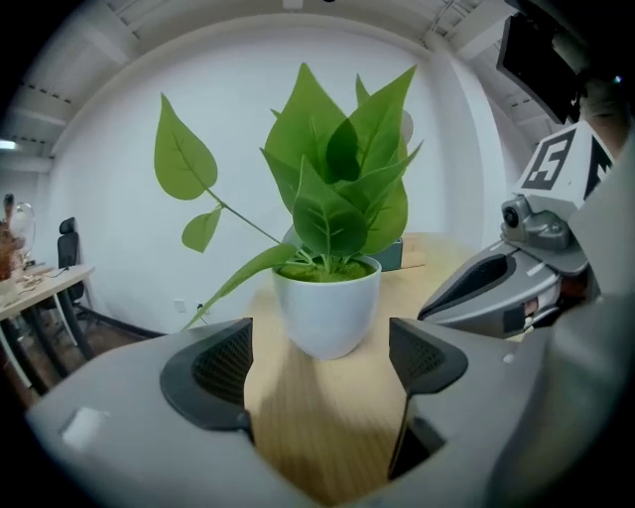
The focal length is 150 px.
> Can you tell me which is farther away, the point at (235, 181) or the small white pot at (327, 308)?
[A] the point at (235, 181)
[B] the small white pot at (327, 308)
A
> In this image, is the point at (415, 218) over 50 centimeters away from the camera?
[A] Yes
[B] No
A
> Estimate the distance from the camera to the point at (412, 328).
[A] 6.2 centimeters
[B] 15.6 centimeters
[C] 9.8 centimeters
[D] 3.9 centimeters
A
